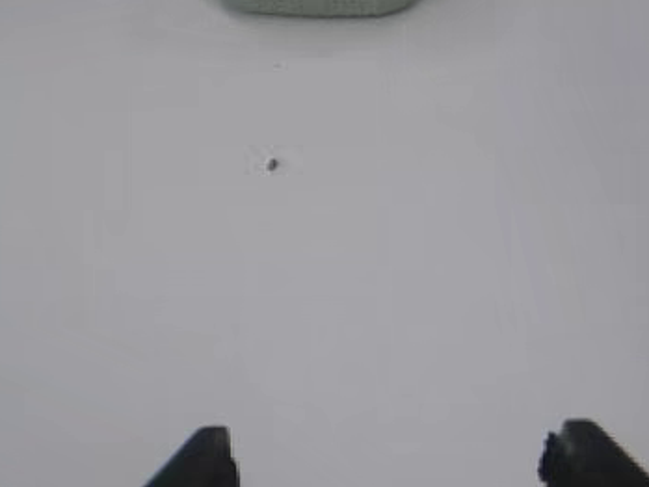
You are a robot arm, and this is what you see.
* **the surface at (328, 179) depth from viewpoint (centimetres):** 44.5
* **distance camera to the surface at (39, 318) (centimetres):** 41.1
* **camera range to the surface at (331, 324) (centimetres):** 39.4
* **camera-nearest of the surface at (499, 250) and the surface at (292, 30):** surface at (499, 250)
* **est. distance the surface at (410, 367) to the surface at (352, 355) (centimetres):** 2.5
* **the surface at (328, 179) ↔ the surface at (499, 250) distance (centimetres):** 9.2
